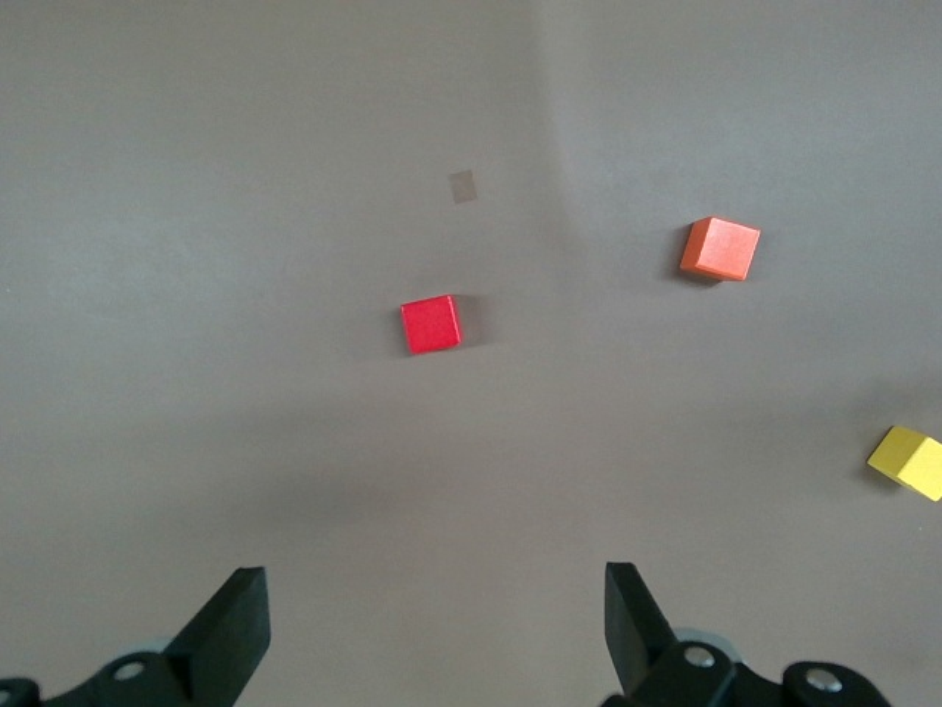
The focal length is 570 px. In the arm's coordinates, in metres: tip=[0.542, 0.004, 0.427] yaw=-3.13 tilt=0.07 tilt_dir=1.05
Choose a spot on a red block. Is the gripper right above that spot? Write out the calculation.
Red block: at (430, 320)
Going straight down, the gripper lands at: (480, 359)
Offset right in the image ~ -0.044 m
Offset up in the image ~ 0.046 m
Image right, in the arm's axes = (cos(yaw), sin(yaw)) = (cos(-3.13), sin(-3.13)) = (-1.000, -0.012)
Image up, in the arm's axes = (-sin(yaw), cos(yaw)) = (0.012, -1.000)
Move = offset right * image right + offset up * image up = -0.044 * (-1.000, -0.012) + 0.046 * (0.012, -1.000) = (0.045, -0.045) m
Target = tip + move = (0.542, 0.004) + (0.045, -0.045) = (0.587, -0.041) m
Distance to move = sqrt(0.045**2 + (-0.045)**2) = 0.064 m
Lined up (within 0.02 m)? 0.064 >= 0.02, so no
